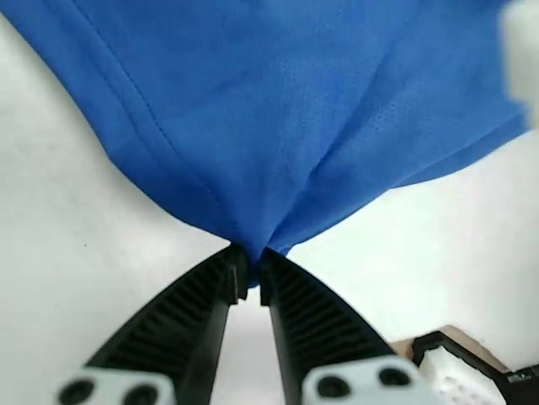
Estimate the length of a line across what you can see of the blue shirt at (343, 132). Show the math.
Physical size ≈ 17.0 cm
Endpoints: (95, 132), (524, 132)
Apparent size = 524 - 95 = 429 px
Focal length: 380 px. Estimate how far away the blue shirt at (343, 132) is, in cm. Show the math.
Distance = focal length · physical size / apparent size = 380 · 17.0 / 429 = 15.1 cm
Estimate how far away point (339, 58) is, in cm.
13.9
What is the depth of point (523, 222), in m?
0.174
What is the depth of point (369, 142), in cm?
14.8
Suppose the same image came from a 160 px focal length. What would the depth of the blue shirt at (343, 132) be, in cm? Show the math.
Distance = focal length · physical size / apparent size = 160 · 17.0 / 429 = 6.3 cm
